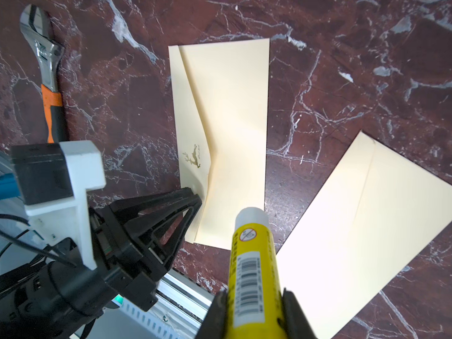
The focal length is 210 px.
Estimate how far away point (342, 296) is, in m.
0.239
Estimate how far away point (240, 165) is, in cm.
23.5
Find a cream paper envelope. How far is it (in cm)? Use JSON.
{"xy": [380, 208], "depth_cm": 20.4}
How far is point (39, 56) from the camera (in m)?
0.266
